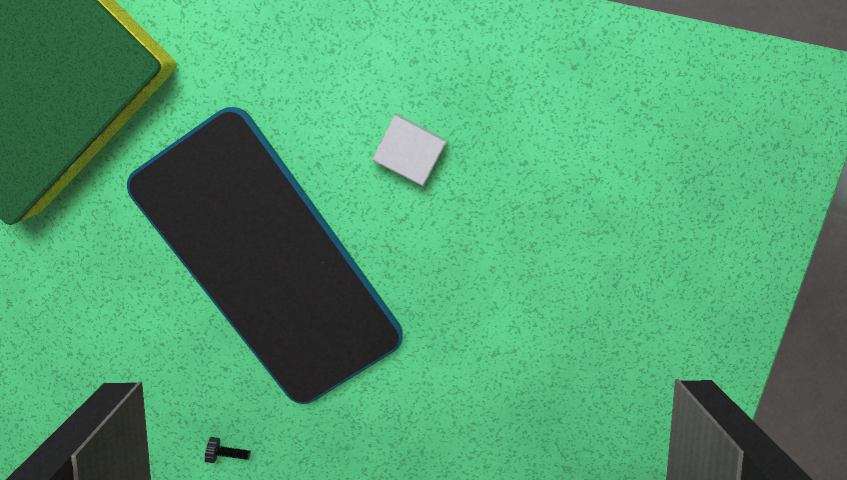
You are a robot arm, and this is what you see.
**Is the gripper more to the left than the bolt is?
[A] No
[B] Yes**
A

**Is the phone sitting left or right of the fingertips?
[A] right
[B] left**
B

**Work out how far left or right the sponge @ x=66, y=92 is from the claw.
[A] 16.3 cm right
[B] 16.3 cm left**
B

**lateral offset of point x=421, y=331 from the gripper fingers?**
0.6 cm right.

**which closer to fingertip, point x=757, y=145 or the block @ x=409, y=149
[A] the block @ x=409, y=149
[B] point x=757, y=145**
A

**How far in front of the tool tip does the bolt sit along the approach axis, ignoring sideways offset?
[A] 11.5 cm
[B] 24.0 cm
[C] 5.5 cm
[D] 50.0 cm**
B

